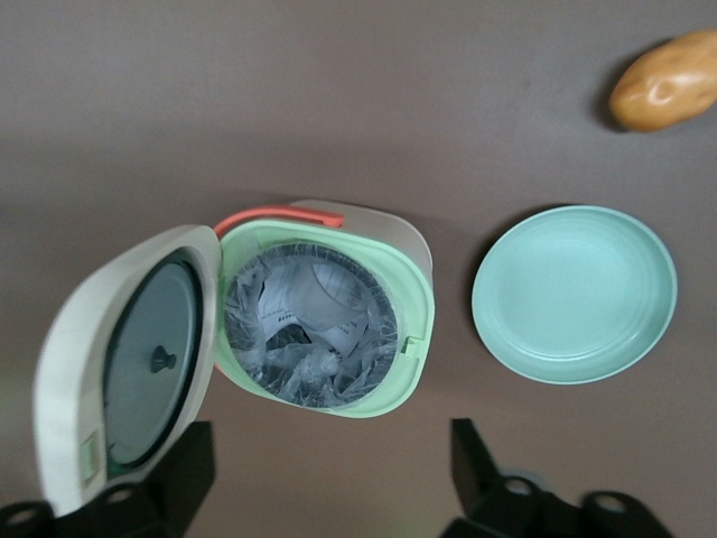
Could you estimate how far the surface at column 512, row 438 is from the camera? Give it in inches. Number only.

21.2

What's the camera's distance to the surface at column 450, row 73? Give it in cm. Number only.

42.5

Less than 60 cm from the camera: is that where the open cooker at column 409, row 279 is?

Yes

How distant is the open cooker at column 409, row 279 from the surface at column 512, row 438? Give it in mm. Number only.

337

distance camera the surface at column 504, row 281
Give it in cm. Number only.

47.1

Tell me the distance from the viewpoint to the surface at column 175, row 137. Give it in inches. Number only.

19.4

